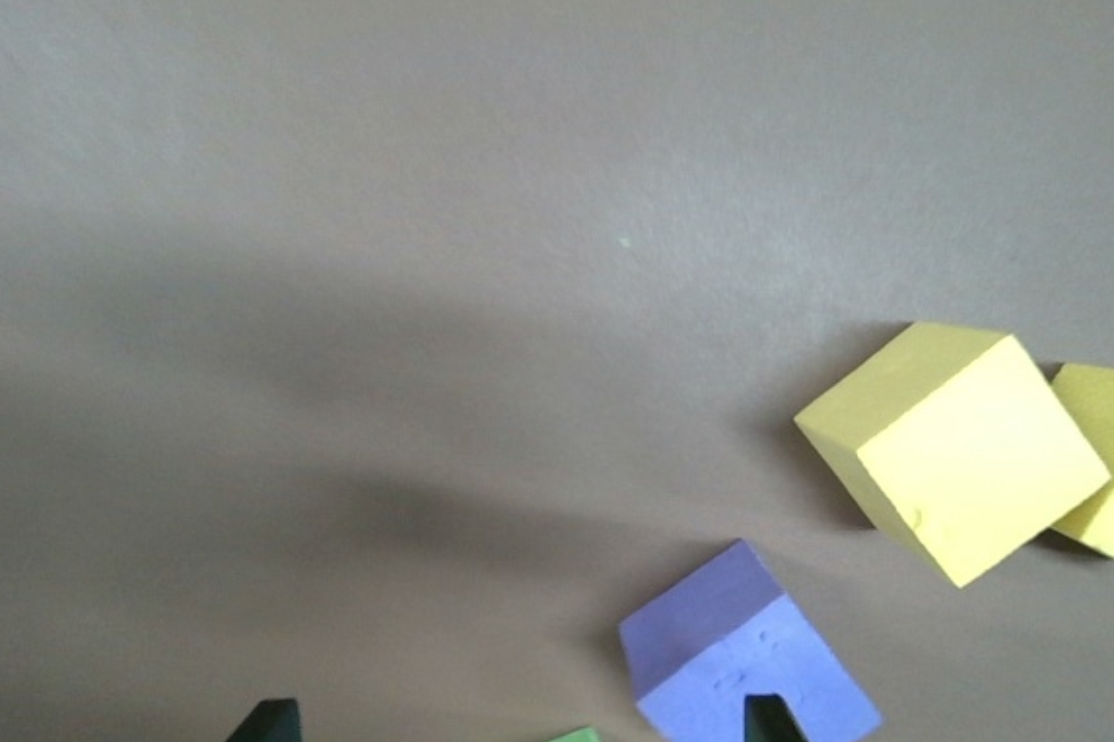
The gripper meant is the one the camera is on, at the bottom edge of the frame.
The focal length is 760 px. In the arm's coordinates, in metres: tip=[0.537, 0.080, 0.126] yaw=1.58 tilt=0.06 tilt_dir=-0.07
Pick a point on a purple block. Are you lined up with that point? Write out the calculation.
Purple block: pixel (722, 638)
Spot straight below the gripper: (544, 526)
Error right in the picture ≈ 0.059 m
Error up in the picture ≈ -0.021 m
Picture right, in the arm's axes = (cos(yaw), sin(yaw)) = (cos(1.58), sin(1.58)) = (-0.009, 1.000)
Picture up, in the arm's axes = (-sin(yaw), cos(yaw)) = (-1.000, -0.009)
Move = error right × picture right + error up × picture up = 0.059 × (-0.009, 1.000) + (-0.021) × (-1.000, -0.009) = (0.020, 0.059) m
Goal = tip + move = (0.537, 0.080) + (0.020, 0.059) = (0.557, 0.139) m
Length of the move = √(0.020² + 0.059²) = 0.062 m
Lined up (within 0.02 m)? 0.062 ≥ 0.02, so no
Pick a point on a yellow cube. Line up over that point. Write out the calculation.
Yellow cube: pixel (951, 439)
Spot straight below the gripper: (544, 526)
Error right in the picture ≈ 0.127 m
Error up in the picture ≈ 0.043 m
Picture right, in the arm's axes = (cos(yaw), sin(yaw)) = (cos(1.58), sin(1.58)) = (-0.009, 1.000)
Picture up, in the arm's axes = (-sin(yaw), cos(yaw)) = (-1.000, -0.009)
Move = error right × picture right + error up × picture up = 0.127 × (-0.009, 1.000) + 0.043 × (-1.000, -0.009) = (-0.044, 0.127) m
Goal = tip + move = (0.537, 0.080) + (-0.044, 0.127) = (0.493, 0.207) m
Length of the move = √((-0.044)² + 0.127²) = 0.134 m
Lined up before the move (within 0.02 m)? 0.134 ≥ 0.02, so no
